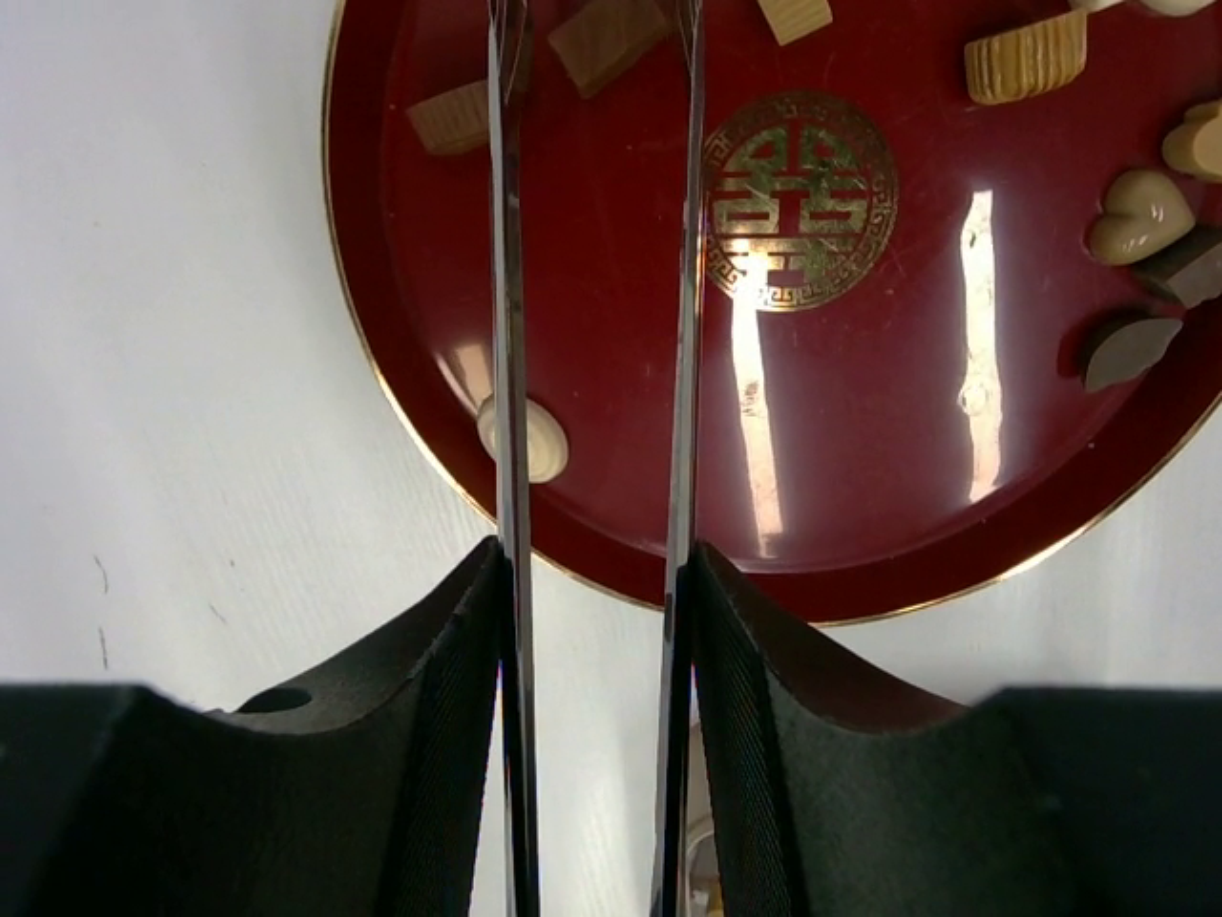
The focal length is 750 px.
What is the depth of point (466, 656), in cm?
9.6
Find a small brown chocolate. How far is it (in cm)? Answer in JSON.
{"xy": [1127, 344], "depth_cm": 24.5}
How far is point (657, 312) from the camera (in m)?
0.268
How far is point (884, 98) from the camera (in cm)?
23.6
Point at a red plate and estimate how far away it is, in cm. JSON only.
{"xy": [905, 440], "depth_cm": 27.6}
